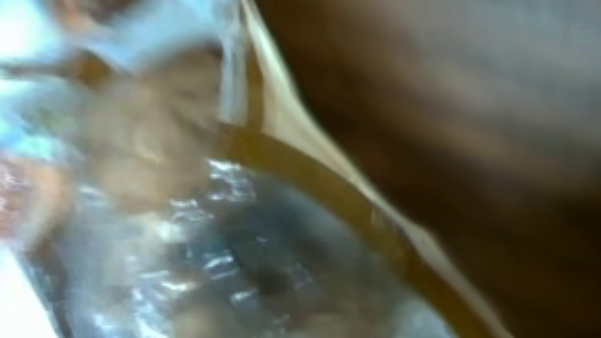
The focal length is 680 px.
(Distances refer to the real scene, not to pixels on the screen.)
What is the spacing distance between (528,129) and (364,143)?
2.9 centimetres

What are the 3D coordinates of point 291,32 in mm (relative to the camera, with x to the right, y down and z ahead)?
(-1, -23, 117)

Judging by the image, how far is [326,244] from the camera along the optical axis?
11.2 centimetres

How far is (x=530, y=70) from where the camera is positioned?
0.096m

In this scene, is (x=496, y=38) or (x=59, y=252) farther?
(x=59, y=252)

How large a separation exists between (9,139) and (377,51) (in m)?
0.073

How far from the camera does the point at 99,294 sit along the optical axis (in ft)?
0.422

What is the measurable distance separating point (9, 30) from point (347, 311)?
0.081 metres

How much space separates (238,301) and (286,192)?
2.0 centimetres

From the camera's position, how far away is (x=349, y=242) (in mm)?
111

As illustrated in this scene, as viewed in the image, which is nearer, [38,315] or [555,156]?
[555,156]

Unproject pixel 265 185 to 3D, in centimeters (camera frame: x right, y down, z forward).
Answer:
(-0.5, 0.3, 11.3)

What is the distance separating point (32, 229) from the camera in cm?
13.6

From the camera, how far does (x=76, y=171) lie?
0.128 m

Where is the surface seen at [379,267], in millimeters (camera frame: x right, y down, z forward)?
(13, 16, 110)

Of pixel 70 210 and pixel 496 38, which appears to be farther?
pixel 70 210

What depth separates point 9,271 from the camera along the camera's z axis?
14.0 centimetres

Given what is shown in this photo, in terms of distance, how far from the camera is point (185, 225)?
4.69 inches

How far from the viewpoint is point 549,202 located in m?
0.102
